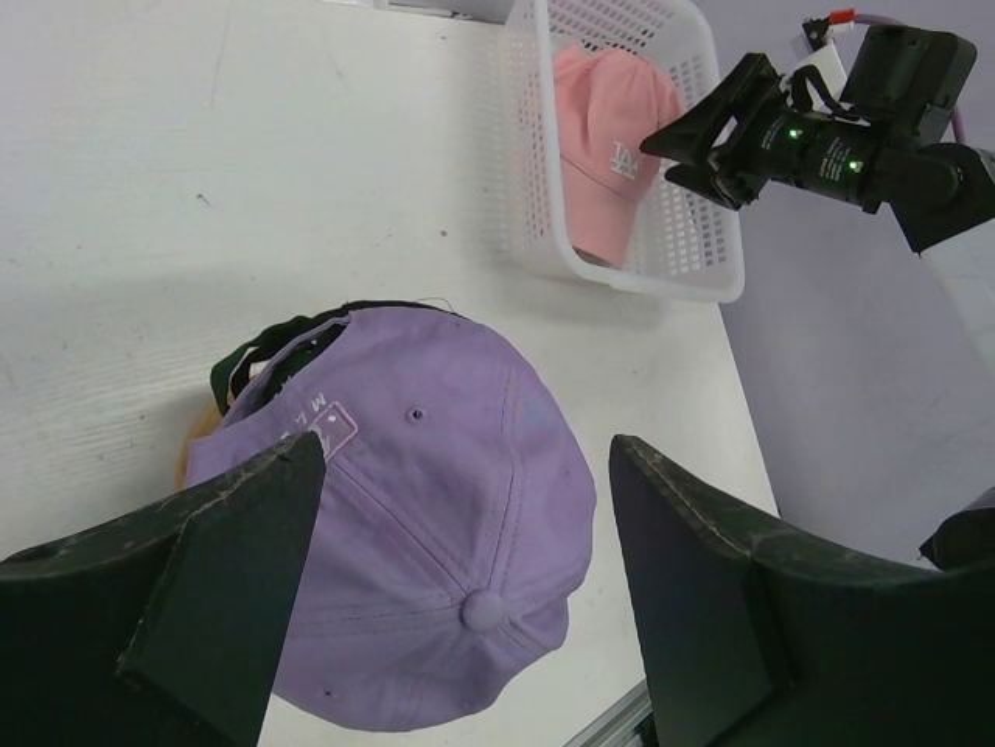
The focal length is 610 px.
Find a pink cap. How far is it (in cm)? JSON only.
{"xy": [616, 100], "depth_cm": 62.7}
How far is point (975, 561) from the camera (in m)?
0.412
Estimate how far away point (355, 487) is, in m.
0.223
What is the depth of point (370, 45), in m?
0.556
